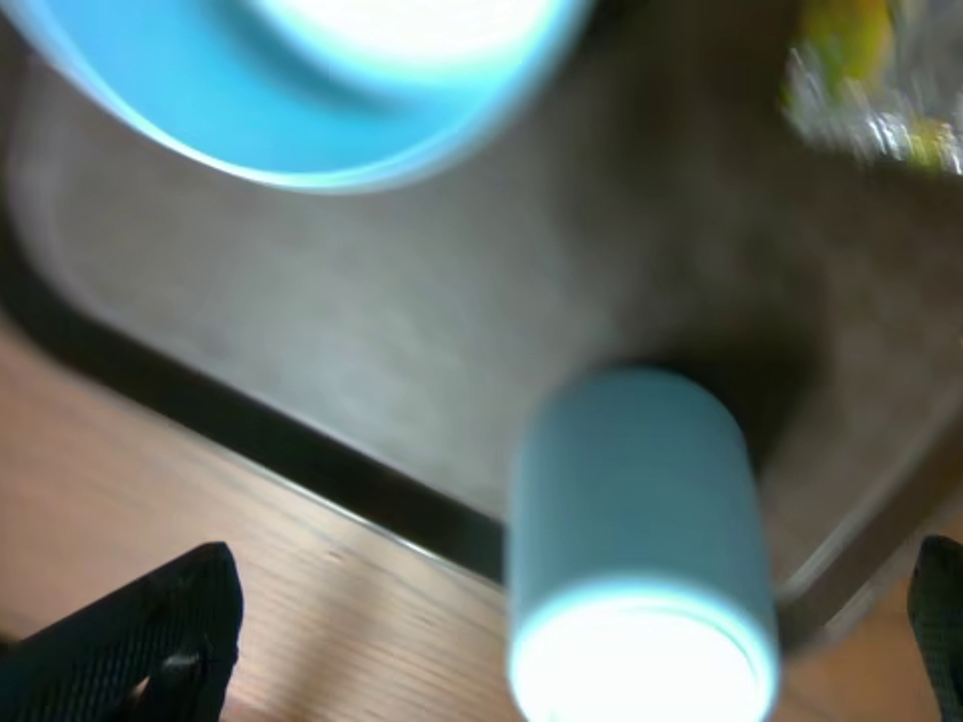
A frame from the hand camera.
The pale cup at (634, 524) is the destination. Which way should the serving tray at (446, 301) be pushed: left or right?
right
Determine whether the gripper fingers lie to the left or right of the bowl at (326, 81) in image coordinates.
right
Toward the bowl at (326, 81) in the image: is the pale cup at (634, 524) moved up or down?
up
